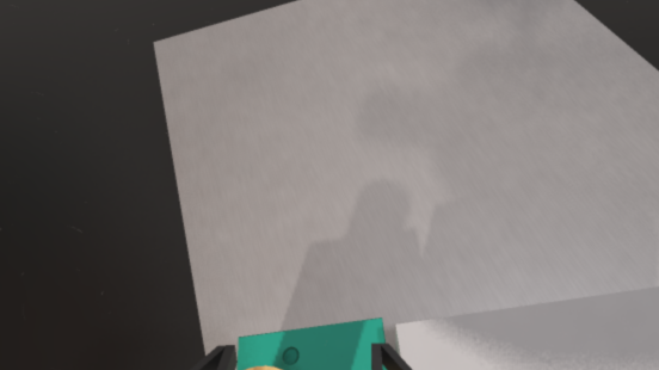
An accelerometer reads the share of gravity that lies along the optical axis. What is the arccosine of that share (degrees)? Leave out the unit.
33
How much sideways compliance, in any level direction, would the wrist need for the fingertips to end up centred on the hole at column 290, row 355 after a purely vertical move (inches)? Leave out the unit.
1.1
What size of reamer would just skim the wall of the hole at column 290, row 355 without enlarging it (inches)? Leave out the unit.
0.3
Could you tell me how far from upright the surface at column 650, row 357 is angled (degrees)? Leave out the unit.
90
